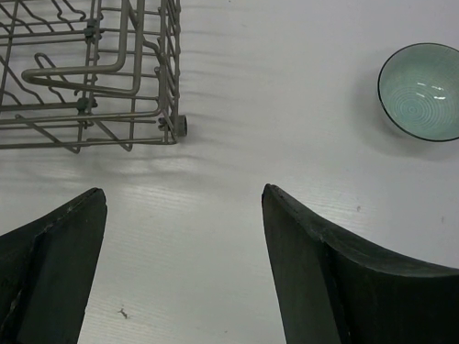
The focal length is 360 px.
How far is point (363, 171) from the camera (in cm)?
41.9
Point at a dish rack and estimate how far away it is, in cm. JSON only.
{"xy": [61, 56], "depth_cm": 46.8}
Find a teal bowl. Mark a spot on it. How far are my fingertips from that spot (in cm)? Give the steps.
Where the fingertips would meet: pixel (183, 195), depth ≈ 14.9 cm
Teal bowl: pixel (431, 86), depth ≈ 41.7 cm
Ahead = object depth - fingertip depth = 41.7 - 14.9 = 26.8 cm
Right of the fingertips ≈ 27.8 cm
Down from the fingertips ≈ -9.1 cm
Straight-line distance = sqrt(ahead^2 + right^2 + down^2) = sqrt(26.8^2 + 27.8^2 + (-9.1)^2) = 39.7 cm
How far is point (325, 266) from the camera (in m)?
0.079
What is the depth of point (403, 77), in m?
0.416
